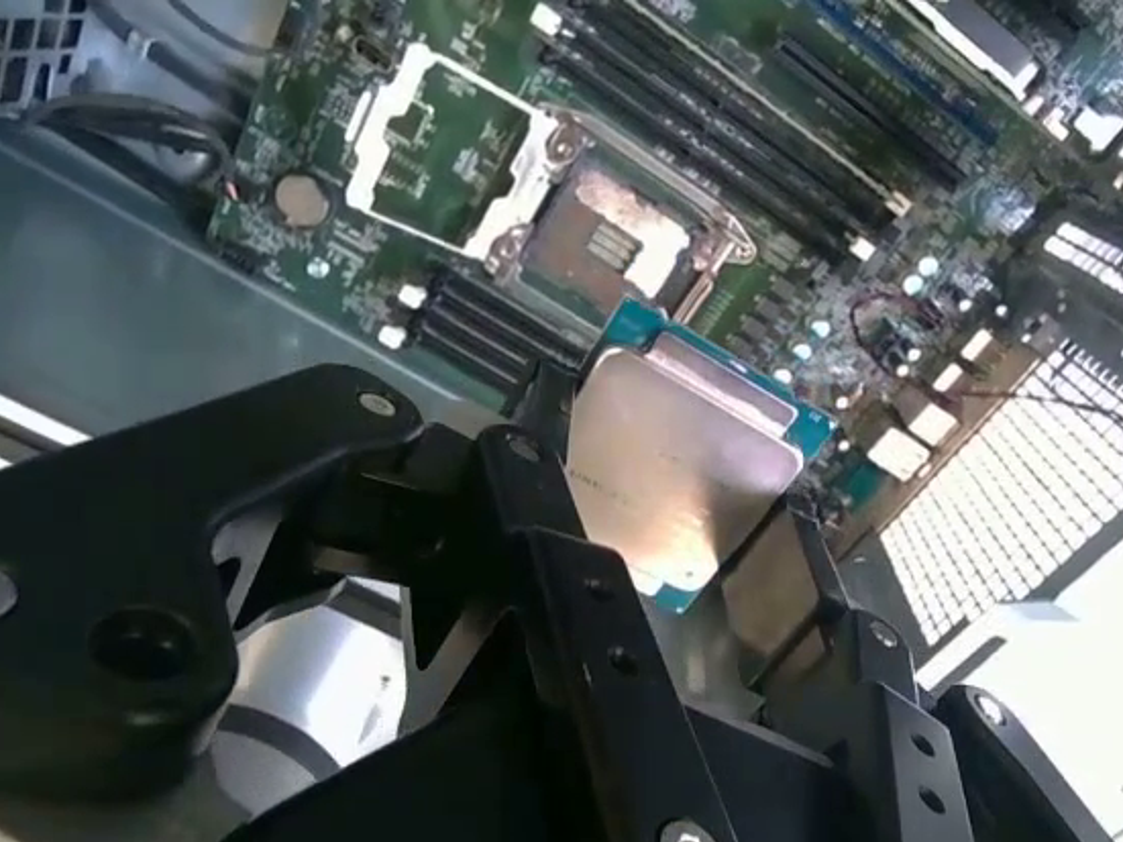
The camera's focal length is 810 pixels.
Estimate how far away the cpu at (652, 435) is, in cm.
15.0
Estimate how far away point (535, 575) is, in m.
0.084
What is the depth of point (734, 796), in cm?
7.8
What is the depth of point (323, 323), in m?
0.345
